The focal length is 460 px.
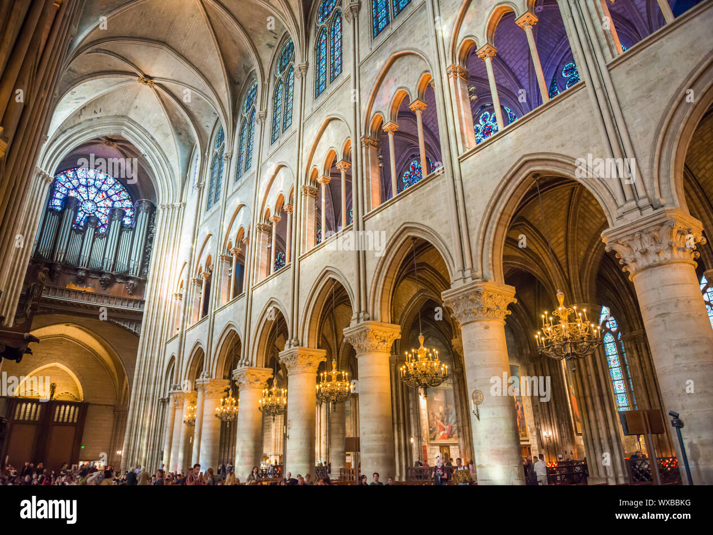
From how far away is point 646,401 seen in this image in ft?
50.1

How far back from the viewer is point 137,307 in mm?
30263

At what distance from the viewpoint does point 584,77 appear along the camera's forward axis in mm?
7959

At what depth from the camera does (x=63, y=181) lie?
31765 millimetres

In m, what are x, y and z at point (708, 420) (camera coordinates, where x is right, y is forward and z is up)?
(4.24, 5.60, -1.84)

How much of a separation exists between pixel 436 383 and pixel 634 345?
9085 millimetres

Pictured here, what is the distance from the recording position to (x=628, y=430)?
6486 millimetres

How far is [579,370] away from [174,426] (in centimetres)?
1764

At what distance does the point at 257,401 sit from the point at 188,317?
29.2 feet

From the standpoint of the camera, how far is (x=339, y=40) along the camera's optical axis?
53.8 ft

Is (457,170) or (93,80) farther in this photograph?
(93,80)

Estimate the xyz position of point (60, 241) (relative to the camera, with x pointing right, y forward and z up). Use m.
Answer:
(-19.08, 29.85, 1.65)

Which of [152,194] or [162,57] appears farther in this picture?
[152,194]

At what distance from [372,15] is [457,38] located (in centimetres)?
472

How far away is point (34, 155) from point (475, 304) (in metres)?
12.6

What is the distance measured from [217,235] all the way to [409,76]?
1285cm

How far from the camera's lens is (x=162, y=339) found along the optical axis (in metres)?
25.0

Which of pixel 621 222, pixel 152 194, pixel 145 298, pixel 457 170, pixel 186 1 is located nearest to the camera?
pixel 621 222

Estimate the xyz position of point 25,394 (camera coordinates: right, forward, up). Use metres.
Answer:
(-20.54, 28.76, -7.90)

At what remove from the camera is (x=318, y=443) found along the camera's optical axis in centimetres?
2365

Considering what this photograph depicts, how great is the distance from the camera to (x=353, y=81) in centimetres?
1434

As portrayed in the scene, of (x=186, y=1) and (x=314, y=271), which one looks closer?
(x=314, y=271)

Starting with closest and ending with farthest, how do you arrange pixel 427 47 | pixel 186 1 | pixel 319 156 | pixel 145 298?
1. pixel 427 47
2. pixel 319 156
3. pixel 186 1
4. pixel 145 298
